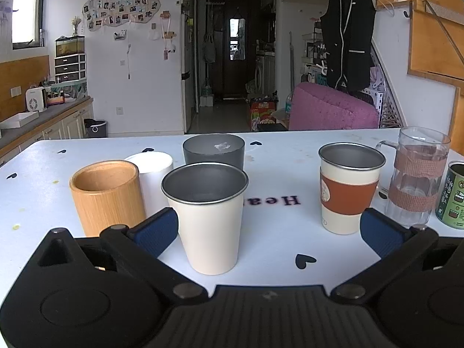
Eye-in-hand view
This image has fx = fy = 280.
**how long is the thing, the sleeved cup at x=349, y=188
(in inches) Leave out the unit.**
4.7

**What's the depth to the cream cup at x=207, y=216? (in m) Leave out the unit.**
0.230

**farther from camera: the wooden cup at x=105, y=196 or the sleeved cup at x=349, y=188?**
sleeved cup

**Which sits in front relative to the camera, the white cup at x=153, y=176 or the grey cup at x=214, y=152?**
white cup

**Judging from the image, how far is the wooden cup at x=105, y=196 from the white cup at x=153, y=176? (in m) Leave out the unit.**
0.081

